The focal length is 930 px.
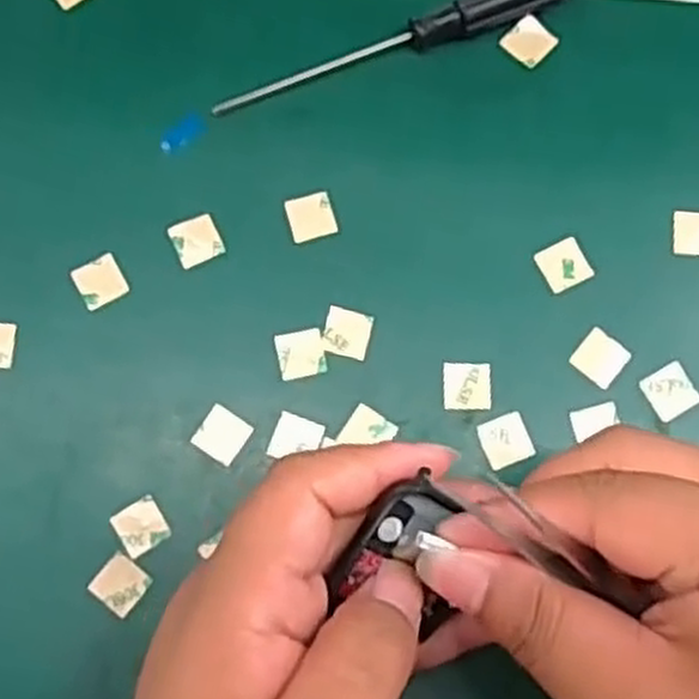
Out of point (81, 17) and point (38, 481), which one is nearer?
point (38, 481)

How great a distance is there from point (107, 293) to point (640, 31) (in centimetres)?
21.0

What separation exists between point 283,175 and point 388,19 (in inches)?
2.61

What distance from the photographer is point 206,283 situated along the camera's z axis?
0.32 meters

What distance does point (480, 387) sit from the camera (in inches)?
12.30

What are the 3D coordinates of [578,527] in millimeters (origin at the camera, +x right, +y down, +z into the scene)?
(55, 43, 227)

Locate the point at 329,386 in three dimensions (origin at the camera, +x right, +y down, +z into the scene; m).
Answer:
(-0.007, 0.012, 0.311)

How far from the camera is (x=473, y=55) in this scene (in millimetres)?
333

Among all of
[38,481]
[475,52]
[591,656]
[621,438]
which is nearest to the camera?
[591,656]

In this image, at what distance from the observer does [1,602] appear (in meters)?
0.29

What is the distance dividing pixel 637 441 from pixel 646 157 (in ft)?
0.41

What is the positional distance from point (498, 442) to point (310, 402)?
0.207ft

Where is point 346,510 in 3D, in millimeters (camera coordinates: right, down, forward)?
(-1, 42, 247)

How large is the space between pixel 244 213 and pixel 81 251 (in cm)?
5.7

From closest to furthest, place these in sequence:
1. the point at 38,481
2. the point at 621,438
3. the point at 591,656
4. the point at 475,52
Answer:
the point at 591,656 → the point at 621,438 → the point at 38,481 → the point at 475,52

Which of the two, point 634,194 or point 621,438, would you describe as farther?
point 634,194

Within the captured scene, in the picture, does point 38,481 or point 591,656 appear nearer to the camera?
point 591,656

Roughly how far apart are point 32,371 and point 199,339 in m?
0.06

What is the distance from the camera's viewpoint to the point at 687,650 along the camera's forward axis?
0.21 metres

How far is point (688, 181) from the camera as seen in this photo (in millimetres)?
328

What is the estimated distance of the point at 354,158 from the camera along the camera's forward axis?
1.070 ft

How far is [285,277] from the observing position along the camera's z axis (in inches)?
12.49

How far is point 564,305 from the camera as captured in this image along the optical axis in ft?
1.04
